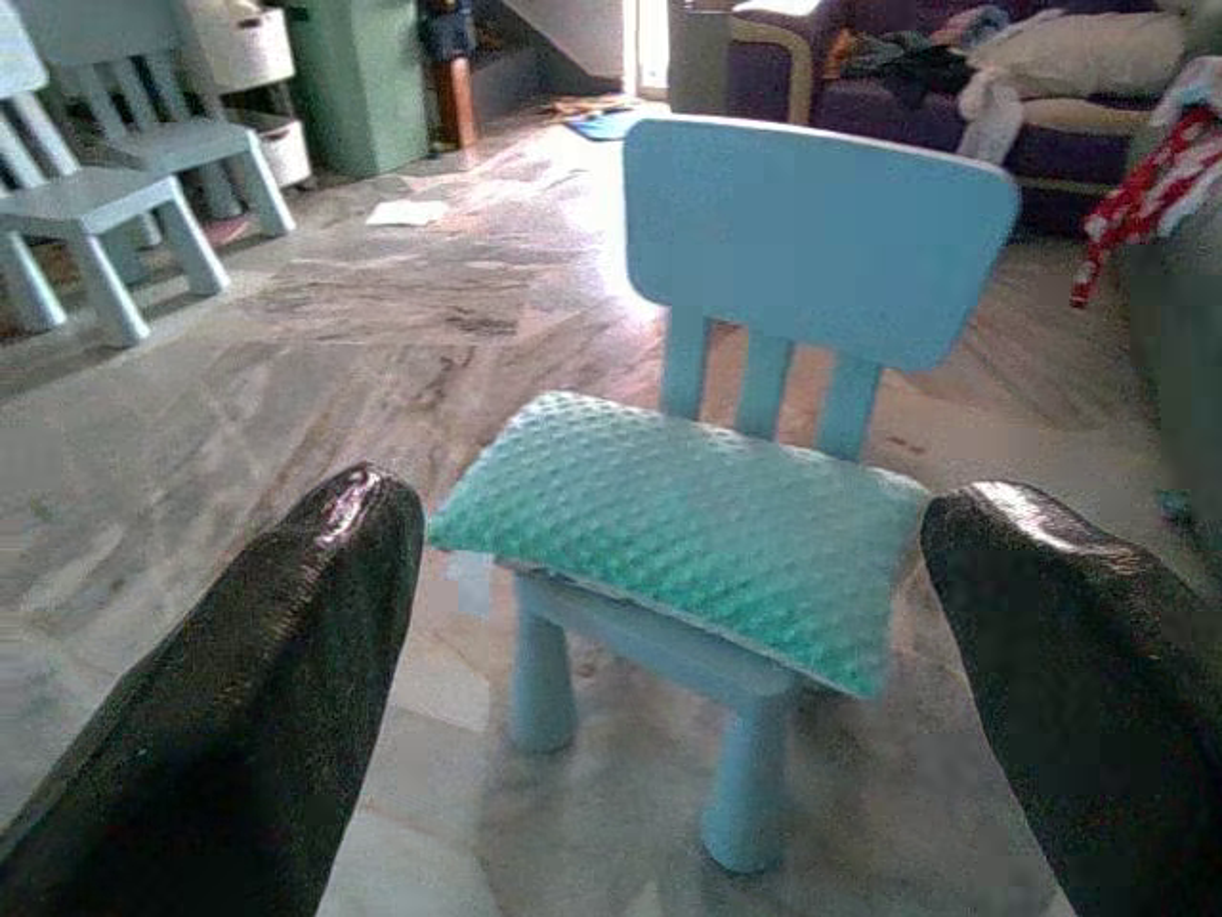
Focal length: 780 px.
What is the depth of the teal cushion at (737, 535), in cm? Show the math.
Physical size ≈ 39.7 cm
Endpoints: (491, 447), (890, 590)
Size in pixels = √((890 − 491)² + (590 − 447)²) = 424 px
Distance = focal length × physical size / size in pixels = 780 × 39.7 / 424 = 73.0 cm
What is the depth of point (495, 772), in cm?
91.0
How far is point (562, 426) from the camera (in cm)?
80.2
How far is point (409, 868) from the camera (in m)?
0.83
